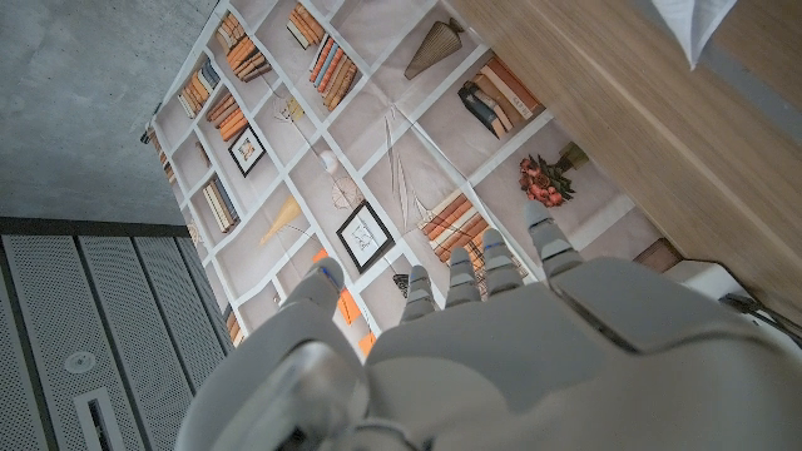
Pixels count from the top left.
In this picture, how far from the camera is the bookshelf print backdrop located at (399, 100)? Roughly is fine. 57 centimetres.
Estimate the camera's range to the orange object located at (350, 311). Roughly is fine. 57 centimetres.
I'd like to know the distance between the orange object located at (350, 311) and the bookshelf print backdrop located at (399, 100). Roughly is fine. 41 centimetres.
